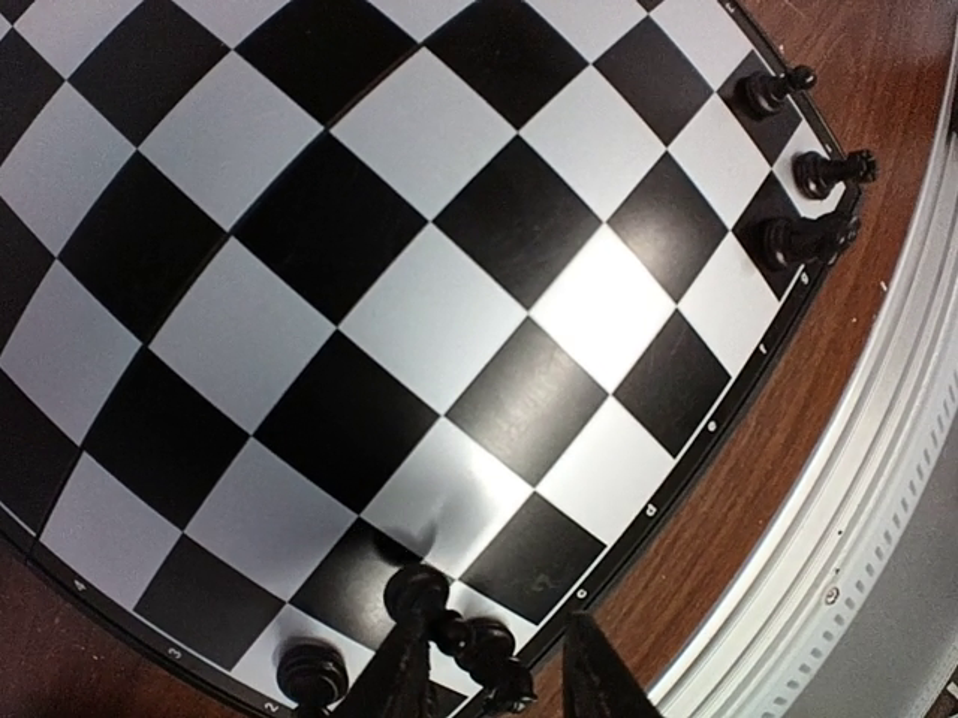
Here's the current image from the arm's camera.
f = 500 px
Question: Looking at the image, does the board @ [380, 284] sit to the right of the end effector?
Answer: No.

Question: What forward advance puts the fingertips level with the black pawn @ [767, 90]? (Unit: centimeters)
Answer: Approx. 9 centimeters.

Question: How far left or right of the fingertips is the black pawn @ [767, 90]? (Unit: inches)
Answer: 3 inches right.

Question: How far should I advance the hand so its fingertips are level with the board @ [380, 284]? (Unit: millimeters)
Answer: Approx. 43 millimeters.

